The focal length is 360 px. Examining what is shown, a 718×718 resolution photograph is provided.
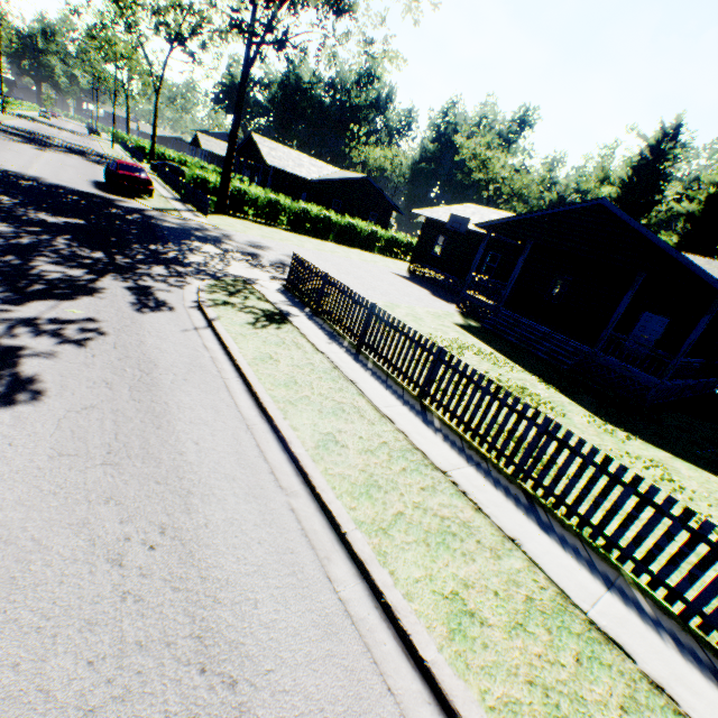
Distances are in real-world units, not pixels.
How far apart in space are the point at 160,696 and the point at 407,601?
2074mm

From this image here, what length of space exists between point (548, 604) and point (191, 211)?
24811 millimetres

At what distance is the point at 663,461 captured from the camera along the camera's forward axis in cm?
912

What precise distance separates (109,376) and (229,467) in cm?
249

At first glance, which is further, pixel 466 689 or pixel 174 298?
pixel 174 298

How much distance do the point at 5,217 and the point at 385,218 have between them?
36322 millimetres

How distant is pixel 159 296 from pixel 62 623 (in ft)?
24.2

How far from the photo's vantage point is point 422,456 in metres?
5.77

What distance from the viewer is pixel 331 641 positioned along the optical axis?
3037 millimetres

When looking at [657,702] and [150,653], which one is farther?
[657,702]

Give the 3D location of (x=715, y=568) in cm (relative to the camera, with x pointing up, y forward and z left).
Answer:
(-331, 567, -563)

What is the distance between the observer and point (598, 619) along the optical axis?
3.96 meters

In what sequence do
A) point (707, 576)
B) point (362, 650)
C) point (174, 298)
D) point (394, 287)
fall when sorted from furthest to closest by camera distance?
point (394, 287) → point (174, 298) → point (707, 576) → point (362, 650)

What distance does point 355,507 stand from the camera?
4320 mm

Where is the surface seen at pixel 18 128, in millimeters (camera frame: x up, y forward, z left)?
(24243, 37750, 35804)

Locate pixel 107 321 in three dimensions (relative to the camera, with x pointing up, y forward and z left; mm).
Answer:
(706, 6746, 4733)

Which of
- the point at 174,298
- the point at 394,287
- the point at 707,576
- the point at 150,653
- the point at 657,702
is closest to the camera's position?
the point at 150,653

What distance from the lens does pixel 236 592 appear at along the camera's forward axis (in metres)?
3.14

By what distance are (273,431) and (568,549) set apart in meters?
4.40

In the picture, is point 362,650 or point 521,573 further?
point 521,573

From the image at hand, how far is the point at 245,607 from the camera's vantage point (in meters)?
3.06

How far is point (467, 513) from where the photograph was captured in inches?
191

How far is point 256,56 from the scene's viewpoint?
73.6ft
